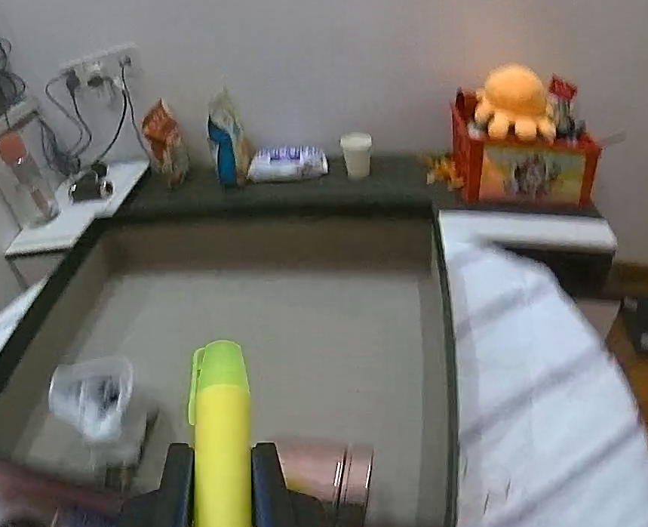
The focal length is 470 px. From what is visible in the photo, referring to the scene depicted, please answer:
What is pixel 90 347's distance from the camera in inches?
12.42

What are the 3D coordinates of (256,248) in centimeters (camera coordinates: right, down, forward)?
(-5.2, -1.2, 36.4)

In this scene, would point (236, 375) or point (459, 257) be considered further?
point (459, 257)

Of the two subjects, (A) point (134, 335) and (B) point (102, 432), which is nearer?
(B) point (102, 432)

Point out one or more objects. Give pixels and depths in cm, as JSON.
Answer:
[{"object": "yellow highlighter", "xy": [222, 505], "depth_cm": 8.9}, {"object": "white striped cloth", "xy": [552, 422], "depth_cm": 24.2}, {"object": "orange plush", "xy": [515, 98], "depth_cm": 88.7}, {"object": "box", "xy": [446, 354], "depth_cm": 23.9}, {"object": "pinkish cylinder", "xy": [333, 467], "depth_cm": 18.7}, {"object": "cup", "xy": [356, 154], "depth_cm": 107.8}]

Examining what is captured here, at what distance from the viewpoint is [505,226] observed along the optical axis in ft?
3.058

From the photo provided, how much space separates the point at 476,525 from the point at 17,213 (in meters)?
1.241

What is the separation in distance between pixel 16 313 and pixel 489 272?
1.350 feet

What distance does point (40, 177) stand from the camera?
1.009 meters

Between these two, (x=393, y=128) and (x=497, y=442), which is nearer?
(x=497, y=442)

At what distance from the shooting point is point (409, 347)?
0.296 meters

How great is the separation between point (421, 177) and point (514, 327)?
2.757 ft

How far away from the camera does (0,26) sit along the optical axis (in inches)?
37.91

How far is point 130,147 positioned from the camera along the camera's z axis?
1.220 m

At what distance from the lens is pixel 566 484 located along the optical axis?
0.211m

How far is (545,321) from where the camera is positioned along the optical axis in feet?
0.993

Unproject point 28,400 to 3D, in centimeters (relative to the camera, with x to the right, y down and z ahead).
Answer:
(-20.1, 9.0, 26.2)

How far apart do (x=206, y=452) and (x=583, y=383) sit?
0.254 meters
